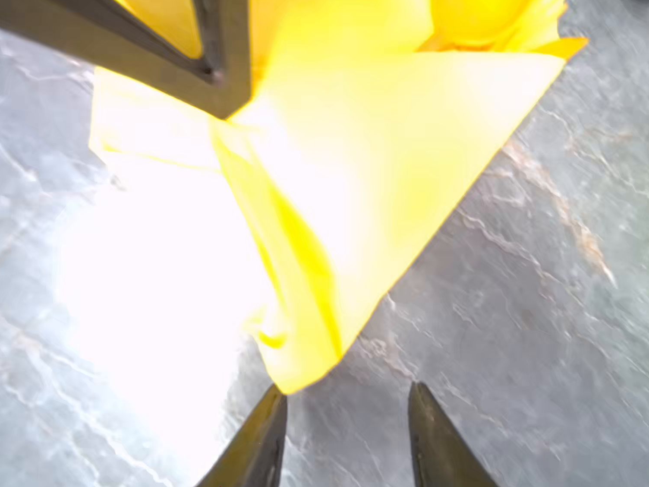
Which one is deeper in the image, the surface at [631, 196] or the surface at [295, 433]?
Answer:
the surface at [631, 196]
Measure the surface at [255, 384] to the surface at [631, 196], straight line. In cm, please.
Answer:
20.6 centimetres
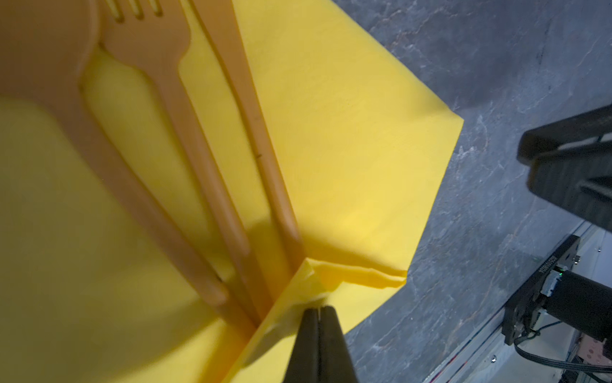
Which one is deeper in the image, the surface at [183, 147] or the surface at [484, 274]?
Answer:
the surface at [484, 274]
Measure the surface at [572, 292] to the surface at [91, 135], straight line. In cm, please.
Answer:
47.1 centimetres
